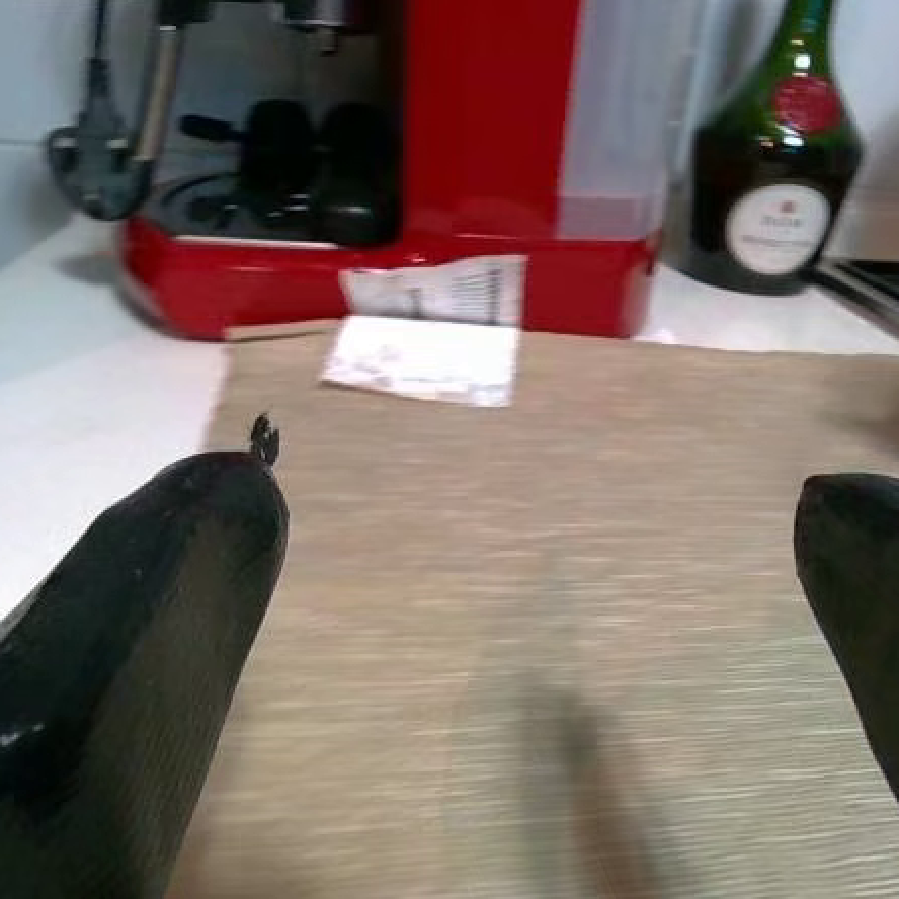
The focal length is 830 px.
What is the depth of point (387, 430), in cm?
29.1
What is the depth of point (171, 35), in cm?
32.3
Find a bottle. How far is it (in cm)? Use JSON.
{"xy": [776, 158], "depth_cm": 46.5}
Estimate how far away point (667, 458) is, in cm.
28.9
